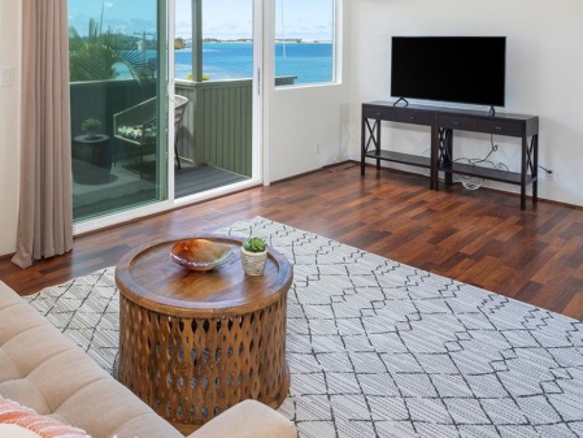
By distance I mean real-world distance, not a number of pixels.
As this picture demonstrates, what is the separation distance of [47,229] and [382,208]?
9.48 ft

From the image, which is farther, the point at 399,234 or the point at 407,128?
the point at 407,128

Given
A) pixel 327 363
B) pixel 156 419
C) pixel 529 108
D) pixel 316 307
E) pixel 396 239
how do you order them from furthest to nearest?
pixel 529 108, pixel 396 239, pixel 316 307, pixel 327 363, pixel 156 419

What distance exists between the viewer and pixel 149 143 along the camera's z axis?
4705 millimetres

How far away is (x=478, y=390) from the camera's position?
265cm

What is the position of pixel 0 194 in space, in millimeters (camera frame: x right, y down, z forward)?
(-1936, -160, 3650)

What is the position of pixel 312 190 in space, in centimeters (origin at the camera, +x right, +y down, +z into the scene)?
(19, -29, 583)

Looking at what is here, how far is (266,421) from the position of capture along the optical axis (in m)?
1.24

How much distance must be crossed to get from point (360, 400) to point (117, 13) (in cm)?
323

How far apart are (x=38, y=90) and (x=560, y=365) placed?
3295mm

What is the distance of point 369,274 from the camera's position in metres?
3.80

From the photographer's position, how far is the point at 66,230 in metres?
3.88

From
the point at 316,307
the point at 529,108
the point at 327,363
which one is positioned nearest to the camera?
the point at 327,363

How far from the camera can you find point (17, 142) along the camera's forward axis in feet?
12.0

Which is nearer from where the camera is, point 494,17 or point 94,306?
point 94,306

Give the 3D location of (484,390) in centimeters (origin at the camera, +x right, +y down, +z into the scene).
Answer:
(80, 72, 265)

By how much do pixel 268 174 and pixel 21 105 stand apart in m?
2.84

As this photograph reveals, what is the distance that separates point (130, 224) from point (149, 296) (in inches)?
100

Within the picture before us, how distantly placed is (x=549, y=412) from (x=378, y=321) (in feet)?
2.96

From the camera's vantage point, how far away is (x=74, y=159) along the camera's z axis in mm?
4115

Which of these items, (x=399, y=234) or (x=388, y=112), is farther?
(x=388, y=112)

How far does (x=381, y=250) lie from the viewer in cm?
428

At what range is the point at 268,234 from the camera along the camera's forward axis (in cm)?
448
